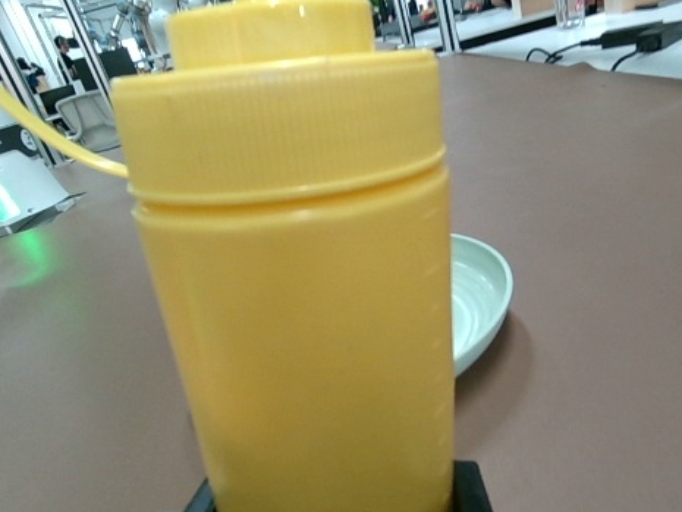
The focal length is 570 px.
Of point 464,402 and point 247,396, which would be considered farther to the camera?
point 464,402

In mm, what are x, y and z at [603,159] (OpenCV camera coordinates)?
(247, -91, 518)

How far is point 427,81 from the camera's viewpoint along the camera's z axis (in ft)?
0.273

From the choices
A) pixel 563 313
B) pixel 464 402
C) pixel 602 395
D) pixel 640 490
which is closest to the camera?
pixel 640 490

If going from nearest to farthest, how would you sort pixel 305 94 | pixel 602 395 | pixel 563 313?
pixel 305 94, pixel 602 395, pixel 563 313

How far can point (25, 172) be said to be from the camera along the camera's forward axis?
0.990 meters

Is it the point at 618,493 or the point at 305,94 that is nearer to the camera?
the point at 305,94

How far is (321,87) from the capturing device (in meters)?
0.074

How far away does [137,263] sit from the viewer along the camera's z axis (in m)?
0.623

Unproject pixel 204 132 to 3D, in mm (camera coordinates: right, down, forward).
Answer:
(-18, -16, 76)

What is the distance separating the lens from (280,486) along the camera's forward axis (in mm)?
95

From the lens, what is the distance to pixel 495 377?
0.916ft

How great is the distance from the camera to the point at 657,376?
0.803 feet

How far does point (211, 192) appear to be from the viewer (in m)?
0.078

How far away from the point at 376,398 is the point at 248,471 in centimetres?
2.7

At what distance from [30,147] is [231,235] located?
107.6 centimetres

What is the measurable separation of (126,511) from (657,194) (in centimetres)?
41.1

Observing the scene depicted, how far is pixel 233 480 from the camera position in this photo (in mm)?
100

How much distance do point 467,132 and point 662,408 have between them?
57.4 cm

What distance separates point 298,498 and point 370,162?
0.057 meters

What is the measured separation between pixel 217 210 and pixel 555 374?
0.762ft

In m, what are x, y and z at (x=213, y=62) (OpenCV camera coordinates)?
(-0.017, -0.026, 0.079)

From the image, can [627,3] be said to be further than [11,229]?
Yes
